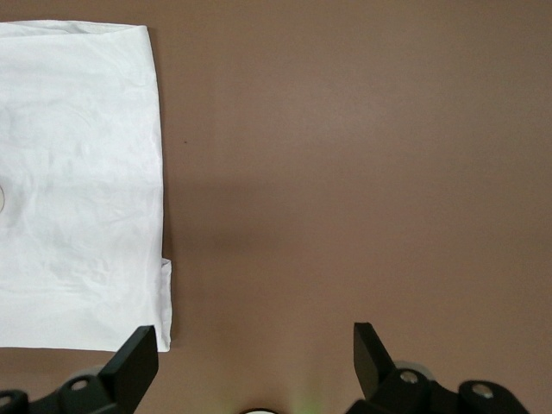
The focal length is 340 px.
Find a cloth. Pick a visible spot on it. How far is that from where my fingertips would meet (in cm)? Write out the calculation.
Where the fingertips would meet: pixel (256, 329), depth ≈ 16.4 cm
Cloth: pixel (84, 275), depth ≈ 62.2 cm
Forward = object depth - fingertip depth = 62.2 - 16.4 = 45.8 cm
Right of the fingertips ≈ -35.2 cm
Down from the fingertips ≈ 6.7 cm
Total distance = √(forward² + right² + down²) = √(45.8² + (-35.2)² + 6.7²) = 58.2 cm
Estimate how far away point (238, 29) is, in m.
0.555
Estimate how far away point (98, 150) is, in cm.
59.0
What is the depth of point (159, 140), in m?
0.588
